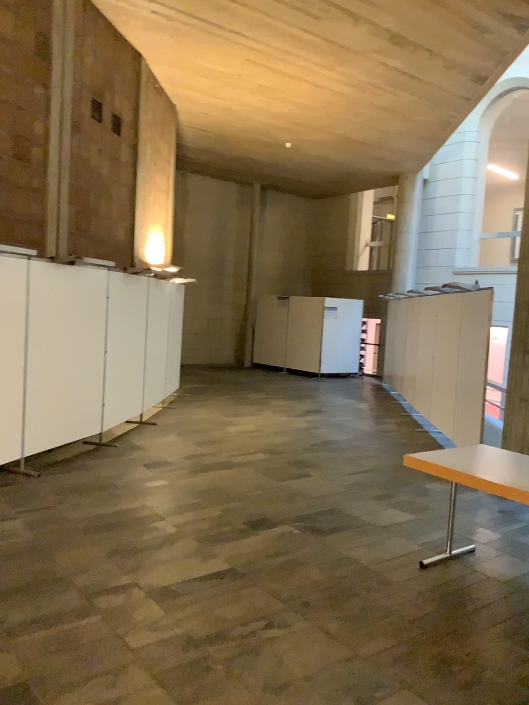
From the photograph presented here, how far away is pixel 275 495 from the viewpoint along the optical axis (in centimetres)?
495

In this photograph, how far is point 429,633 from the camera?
300 cm

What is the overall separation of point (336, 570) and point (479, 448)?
135 centimetres

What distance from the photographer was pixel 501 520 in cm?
464

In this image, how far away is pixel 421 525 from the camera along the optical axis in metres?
4.43

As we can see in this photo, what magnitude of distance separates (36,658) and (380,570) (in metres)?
2.06

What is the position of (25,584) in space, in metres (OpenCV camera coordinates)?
(-1.34, 1.34, 3.27)

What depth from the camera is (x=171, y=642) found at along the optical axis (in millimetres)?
2801

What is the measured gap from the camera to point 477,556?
157 inches

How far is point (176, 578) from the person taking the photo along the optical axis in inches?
135

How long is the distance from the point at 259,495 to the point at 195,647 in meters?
2.19

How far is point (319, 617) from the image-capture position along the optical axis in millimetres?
3102

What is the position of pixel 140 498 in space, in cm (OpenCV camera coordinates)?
(-99, 124, 472)

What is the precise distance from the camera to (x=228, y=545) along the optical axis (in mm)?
3928

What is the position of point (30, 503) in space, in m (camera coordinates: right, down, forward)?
(-1.77, 1.21, 4.44)
